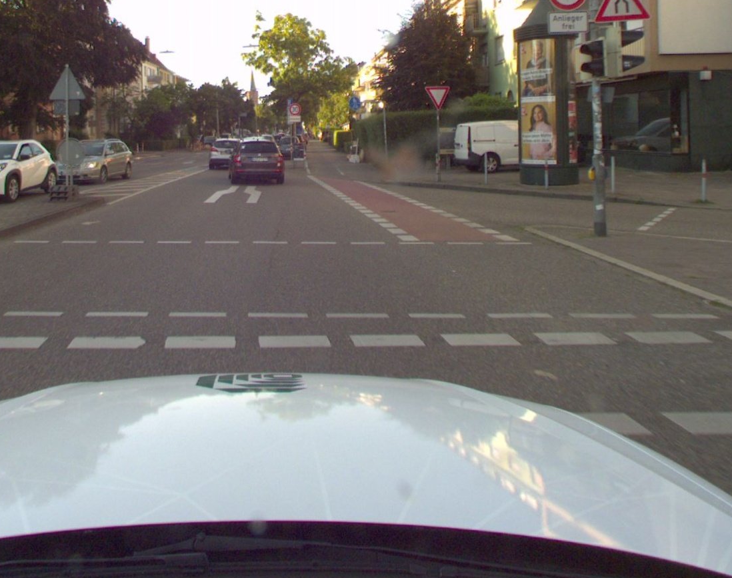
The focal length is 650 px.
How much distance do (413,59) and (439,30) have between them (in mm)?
2113

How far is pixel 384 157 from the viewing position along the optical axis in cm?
2737

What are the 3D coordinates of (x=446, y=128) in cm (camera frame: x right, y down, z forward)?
(322, -645, 2686)

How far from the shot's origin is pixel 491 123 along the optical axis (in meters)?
23.5

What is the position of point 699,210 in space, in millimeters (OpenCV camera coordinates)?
(6667, -1727, 14827)

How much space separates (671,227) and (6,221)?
11.3 m

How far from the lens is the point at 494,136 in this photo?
2302 centimetres

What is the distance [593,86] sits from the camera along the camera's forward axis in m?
24.6

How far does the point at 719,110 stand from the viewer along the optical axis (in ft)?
68.6

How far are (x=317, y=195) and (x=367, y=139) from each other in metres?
17.9

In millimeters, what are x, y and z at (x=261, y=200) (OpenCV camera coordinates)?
(-2560, -2064, 15708)

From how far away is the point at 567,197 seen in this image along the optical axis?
17.3m

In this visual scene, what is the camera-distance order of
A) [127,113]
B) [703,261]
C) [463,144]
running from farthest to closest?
[127,113] → [463,144] → [703,261]

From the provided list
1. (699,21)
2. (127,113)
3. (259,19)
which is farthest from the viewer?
(127,113)

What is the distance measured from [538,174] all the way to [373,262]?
1199cm

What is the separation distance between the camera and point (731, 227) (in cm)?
1234

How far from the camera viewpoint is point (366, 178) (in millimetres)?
24960

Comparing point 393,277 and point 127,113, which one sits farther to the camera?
point 127,113

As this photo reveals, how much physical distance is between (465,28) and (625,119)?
43.8 feet

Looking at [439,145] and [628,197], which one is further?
[439,145]

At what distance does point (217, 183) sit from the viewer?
21230 mm

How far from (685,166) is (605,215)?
29.2ft

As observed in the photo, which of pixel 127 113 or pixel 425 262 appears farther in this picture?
pixel 127 113
